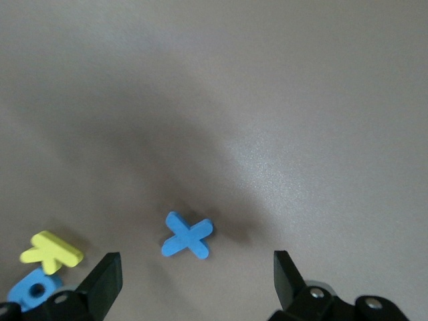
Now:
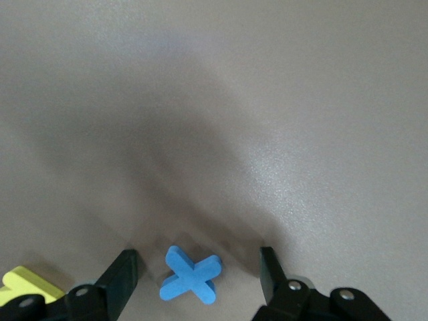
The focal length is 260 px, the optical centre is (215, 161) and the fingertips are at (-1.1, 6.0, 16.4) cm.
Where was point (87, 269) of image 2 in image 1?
[100, 233]
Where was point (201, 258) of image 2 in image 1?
[196, 221]
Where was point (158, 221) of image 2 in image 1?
[159, 191]
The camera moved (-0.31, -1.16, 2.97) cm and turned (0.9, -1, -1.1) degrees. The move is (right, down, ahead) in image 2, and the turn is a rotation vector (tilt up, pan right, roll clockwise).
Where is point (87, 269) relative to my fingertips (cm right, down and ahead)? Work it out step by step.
Match in image 1: (100, 233)
Lens distortion: small
With the camera's turn undone = (100, 233) rotated by (-0.9, 1, 1.1) degrees = (104, 235)
Shift in y = 235 − 269 = -34 px
Pixels from centre = 235 − 161 = 74 px
Depth = (focal length × move down − pixels from centre × move ahead) ÷ shift = (260 × (-1.16) − 74 × 2.97) ÷ (-34) = (-301.6 − 219.78) ÷ (-34) = -521.38 ÷ (-34) = 15.3 cm
Right of the camera ≈ -7.7 cm
Down from the camera ≈ 6.5 cm
Offset = (right, down, depth) − fingertips = (-7.7, 6.5, 15.3) − (-1.1, 6.0, 16.4) = (-6.6, 0.5, -1.1) cm
Between the fingers? no
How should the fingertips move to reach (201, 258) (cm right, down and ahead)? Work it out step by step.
Match in image 1: (196, 221)
Lens distortion: small
With the camera's turn undone = (196, 221) rotated by (-0.9, 1, 1.1) degrees = (199, 225)
Shift in y = 225 − 258 = -33 px
Pixels from centre = 225 − 161 = 64 px
Depth = (focal length × move down − pixels from centre × move ahead) ÷ shift = (260 × (-1.16) − 64 × 2.97) ÷ (-33) = (-301.6 − 190.08) ÷ (-33) = -491.68 ÷ (-33) = 14.9 cm
Right of the camera = (x − centre x) × depth ÷ focal length = (201 − 215) × 14.9 ÷ 260 = -0.8 cm
Down from the camera = (y − centre y) × depth ÷ focal length = (258 − 161) × 14.9 ÷ 260 = 5.6 cm
Offset = (right, down, depth) − fingertips = (-0.8, 5.6, 14.9) − (-1.1, 6.0, 16.4) = (0.3, -0.4, -1.5) cm
Between the fingers? yes
